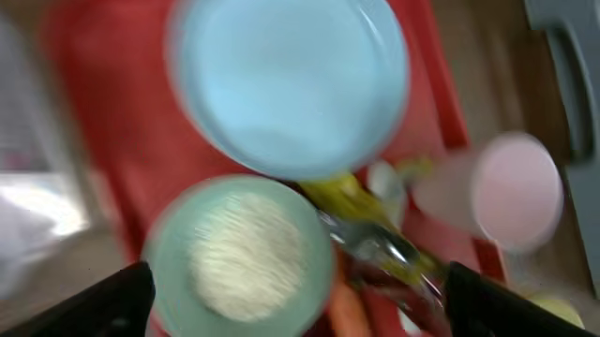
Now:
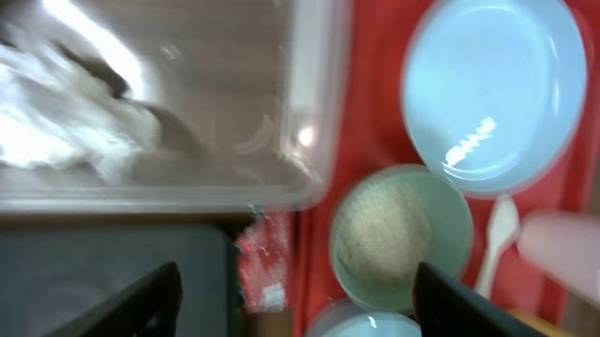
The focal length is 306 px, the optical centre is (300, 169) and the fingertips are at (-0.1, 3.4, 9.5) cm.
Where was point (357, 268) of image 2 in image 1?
[228, 311]
